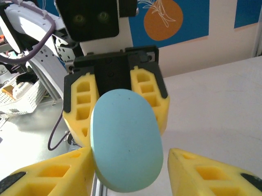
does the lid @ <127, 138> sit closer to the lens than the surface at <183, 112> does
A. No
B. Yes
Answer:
B
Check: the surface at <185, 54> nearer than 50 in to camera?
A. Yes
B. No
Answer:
A
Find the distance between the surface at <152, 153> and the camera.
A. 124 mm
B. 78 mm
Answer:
B
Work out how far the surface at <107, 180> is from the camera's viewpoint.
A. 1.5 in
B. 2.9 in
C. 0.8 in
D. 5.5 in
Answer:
B
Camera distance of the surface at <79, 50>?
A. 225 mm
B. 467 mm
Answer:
A
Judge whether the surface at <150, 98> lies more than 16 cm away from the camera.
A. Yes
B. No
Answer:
B
